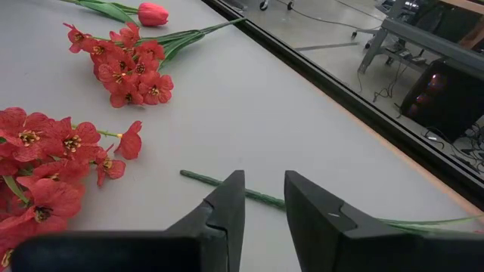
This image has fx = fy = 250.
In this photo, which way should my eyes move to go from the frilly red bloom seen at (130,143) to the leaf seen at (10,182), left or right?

left

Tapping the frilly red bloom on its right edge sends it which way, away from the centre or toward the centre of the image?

away from the centre

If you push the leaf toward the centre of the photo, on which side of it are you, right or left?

left

